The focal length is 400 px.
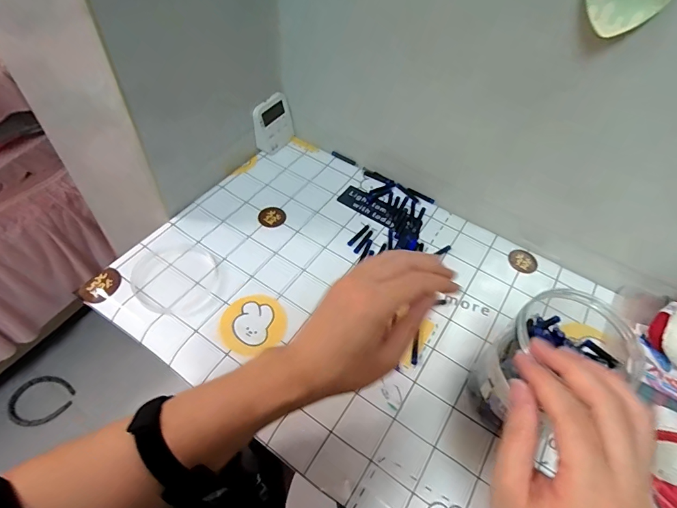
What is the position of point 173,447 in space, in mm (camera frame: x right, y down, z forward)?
(-122, 143, 296)

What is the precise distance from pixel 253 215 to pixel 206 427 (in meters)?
0.349

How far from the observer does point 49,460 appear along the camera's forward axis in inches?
11.46

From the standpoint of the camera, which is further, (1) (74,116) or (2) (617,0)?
(1) (74,116)

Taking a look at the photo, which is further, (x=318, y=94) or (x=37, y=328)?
(x=37, y=328)

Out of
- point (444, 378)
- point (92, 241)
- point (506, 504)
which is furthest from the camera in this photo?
point (92, 241)

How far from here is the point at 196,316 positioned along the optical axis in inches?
19.00

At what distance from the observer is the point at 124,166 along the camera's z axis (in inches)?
45.24

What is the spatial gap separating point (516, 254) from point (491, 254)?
0.122 ft

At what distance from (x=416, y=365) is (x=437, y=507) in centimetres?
14.2

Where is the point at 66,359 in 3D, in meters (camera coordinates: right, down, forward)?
(-0.841, 0.324, 1.236)

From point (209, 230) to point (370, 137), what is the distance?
306mm

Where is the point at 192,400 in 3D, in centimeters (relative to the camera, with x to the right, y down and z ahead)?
(-11.3, 11.3, 30.9)

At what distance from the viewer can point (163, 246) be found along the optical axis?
1.766 feet

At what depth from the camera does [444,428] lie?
0.425 meters

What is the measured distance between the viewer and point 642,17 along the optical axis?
0.352m

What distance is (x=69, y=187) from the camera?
930 mm

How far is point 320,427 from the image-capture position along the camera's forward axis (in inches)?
16.34

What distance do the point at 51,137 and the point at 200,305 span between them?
0.728 meters

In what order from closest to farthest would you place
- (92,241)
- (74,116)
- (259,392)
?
(259,392) < (74,116) < (92,241)

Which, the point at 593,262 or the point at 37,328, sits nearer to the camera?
the point at 593,262

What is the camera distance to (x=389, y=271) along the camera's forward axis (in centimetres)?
32.1

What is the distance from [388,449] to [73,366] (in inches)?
48.06
